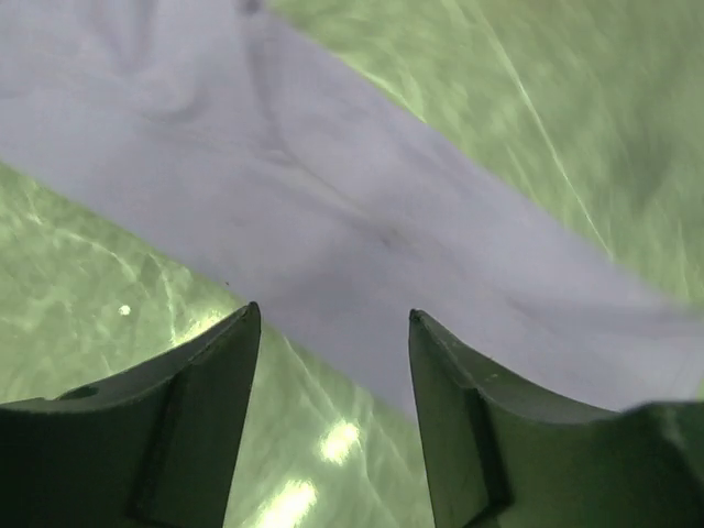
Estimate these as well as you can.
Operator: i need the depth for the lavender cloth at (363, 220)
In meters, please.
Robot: 0.344 m from the camera.
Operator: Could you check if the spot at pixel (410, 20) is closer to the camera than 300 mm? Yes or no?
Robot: no
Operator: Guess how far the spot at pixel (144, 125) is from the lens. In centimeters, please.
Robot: That's 31.7 cm.
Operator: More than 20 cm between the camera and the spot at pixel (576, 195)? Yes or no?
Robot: yes
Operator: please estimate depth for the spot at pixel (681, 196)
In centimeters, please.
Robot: That's 41.5 cm.
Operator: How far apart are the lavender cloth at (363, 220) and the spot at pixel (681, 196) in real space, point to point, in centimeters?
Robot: It's about 32.2 cm.
